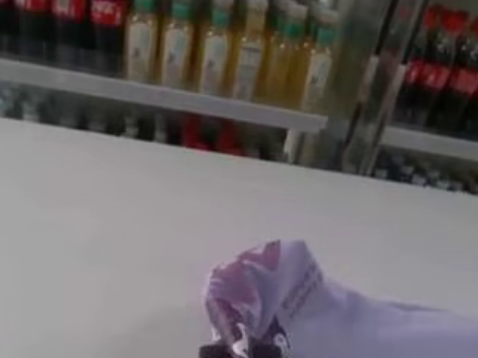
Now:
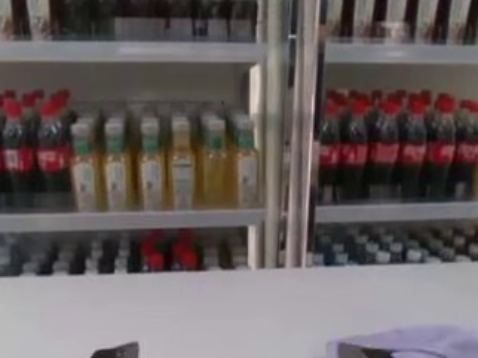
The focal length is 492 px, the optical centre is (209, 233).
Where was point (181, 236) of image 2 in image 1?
[224, 130]
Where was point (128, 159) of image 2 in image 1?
[191, 30]
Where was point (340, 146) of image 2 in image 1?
[423, 64]
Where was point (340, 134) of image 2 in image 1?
[426, 50]
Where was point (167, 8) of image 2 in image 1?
out of view
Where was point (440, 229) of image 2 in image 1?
out of view
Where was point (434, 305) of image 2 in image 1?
out of view
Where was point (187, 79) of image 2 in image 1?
out of view
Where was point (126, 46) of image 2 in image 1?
out of view
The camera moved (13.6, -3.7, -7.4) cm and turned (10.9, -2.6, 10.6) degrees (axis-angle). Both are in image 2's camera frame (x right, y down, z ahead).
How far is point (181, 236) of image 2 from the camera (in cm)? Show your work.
Same point in image 1: (224, 130)
Lens distortion: small
With the camera's turn undone = (224, 130) rotated by (-10.9, 2.6, -10.6) degrees = (235, 221)
Disparity in x = 235 - 181 = 54 px
Pixels from centre = 235 - 209 = 26 px
Depth = (focal length * move right - pixels from centre * move ahead) / disparity = (492 * 13.6 - 26 * (-7.4)) / 54 = (6691.2 - (-192.4)) / 54 = 6883.6 / 54 = 127.5 cm
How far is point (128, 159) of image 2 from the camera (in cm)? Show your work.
Same point in image 1: (191, 30)
Lens distortion: small
With the camera's turn undone = (191, 30) rotated by (-10.9, 2.6, -10.6) degrees = (187, 137)
Disparity in x = 187 - 128 = 59 px
Pixels from centre = 187 - 209 = -22 px
Depth = (focal length * move right - pixels from centre * move ahead) / disparity = (492 * 13.6 - (-22) * (-7.4)) / 59 = (6691.2 - 162.8) / 59 = 6528.4 / 59 = 110.7 cm
